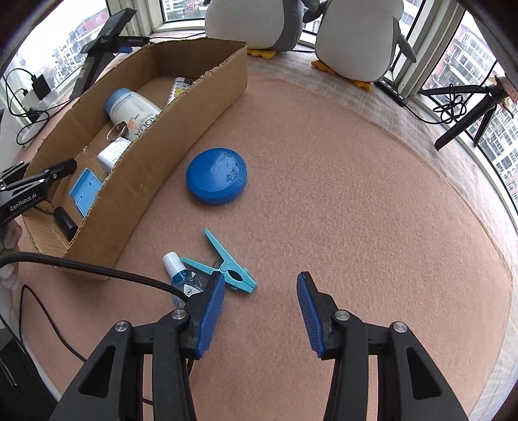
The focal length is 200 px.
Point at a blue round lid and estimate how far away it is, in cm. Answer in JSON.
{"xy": [216, 174], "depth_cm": 15.0}
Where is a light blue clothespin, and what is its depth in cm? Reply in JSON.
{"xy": [236, 275], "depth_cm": 13.4}
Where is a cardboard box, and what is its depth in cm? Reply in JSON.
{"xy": [92, 246], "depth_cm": 9.6}
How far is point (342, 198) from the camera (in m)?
0.16
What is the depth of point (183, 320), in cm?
7.1
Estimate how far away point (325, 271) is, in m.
0.14
